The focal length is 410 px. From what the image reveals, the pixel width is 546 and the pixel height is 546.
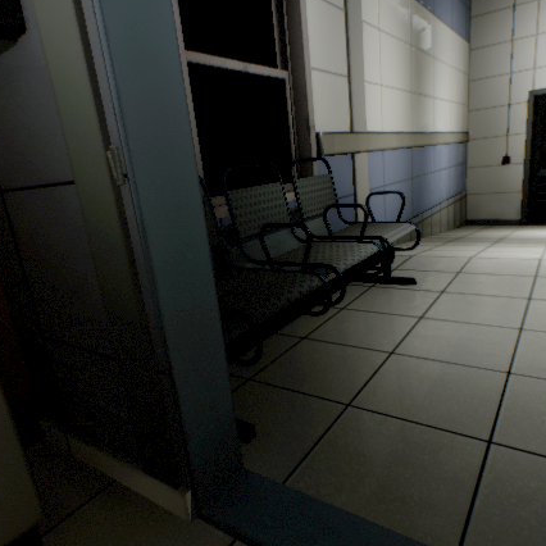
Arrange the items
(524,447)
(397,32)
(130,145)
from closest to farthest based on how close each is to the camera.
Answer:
1. (130,145)
2. (524,447)
3. (397,32)

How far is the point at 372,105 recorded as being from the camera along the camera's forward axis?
411cm

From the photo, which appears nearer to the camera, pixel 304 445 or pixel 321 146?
pixel 304 445

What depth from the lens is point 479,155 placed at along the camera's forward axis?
25.4 feet

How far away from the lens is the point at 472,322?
225cm

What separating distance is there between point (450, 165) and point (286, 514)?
22.7 feet

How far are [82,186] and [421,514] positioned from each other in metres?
1.21

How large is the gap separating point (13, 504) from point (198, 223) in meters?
0.85

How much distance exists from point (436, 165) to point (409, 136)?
150 centimetres

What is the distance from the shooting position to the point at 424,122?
5571mm

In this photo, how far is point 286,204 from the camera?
8.43 feet

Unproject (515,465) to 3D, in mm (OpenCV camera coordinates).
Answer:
(730, 582, 1213)

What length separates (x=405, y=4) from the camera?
469 cm

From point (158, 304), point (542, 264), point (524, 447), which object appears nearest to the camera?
point (158, 304)

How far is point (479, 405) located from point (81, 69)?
1.63m

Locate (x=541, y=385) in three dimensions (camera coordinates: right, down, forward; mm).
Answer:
(1059, 446, 1606)

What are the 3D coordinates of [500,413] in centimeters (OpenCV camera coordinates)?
(82, 51, 146)

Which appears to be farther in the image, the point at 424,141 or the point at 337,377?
the point at 424,141

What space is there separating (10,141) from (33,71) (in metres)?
0.25

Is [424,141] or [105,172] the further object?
[424,141]

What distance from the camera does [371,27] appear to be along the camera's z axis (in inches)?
157

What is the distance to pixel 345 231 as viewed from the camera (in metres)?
2.78

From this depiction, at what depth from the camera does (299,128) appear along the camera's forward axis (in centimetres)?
318
